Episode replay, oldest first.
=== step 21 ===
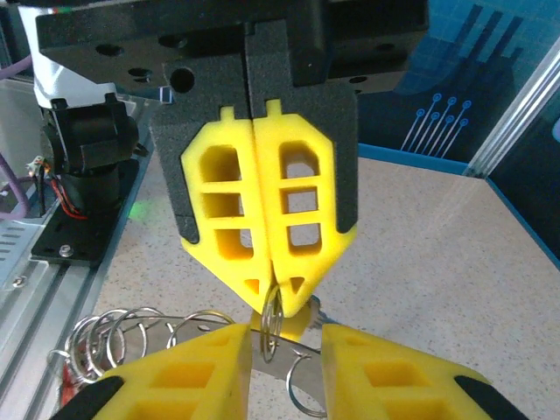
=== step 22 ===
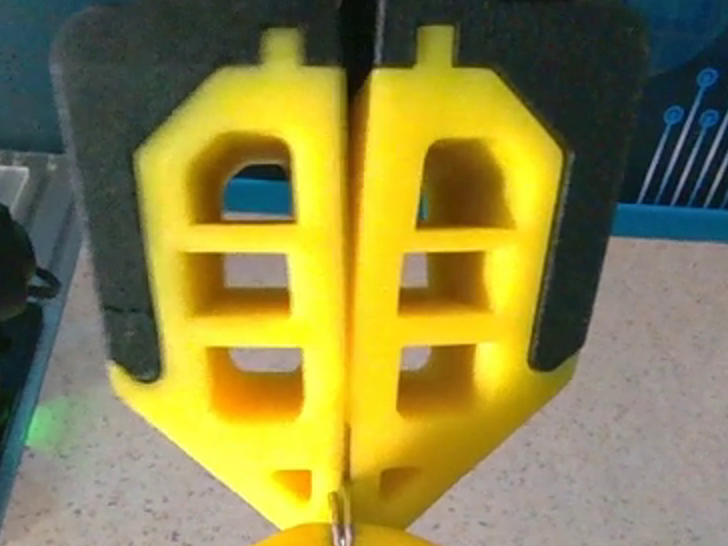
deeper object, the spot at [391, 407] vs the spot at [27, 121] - the spot at [27, 121]
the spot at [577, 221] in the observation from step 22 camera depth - 3.2 inches
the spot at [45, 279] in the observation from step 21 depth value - 13.9 inches
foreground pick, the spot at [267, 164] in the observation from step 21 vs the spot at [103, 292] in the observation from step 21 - the spot at [267, 164] in the observation from step 21
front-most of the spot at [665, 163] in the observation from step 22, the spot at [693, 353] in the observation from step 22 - the spot at [693, 353] in the observation from step 22
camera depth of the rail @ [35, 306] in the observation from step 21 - 13.0 inches
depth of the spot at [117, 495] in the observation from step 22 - 16.4 inches
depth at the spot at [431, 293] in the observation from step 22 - 3.5 inches
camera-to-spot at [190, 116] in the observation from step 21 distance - 3.4 inches
